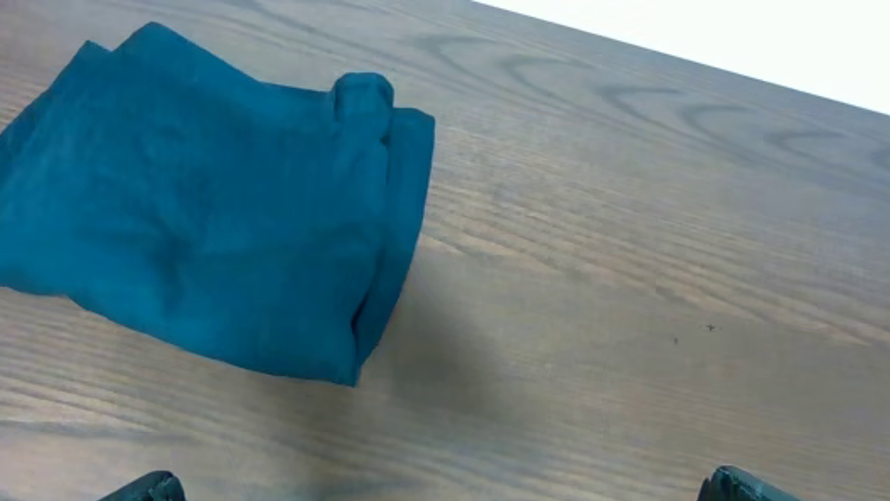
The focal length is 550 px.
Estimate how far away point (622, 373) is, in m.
0.419
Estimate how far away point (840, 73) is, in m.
0.632
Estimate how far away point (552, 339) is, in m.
0.422
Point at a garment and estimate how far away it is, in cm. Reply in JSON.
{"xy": [194, 196], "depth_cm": 38.6}
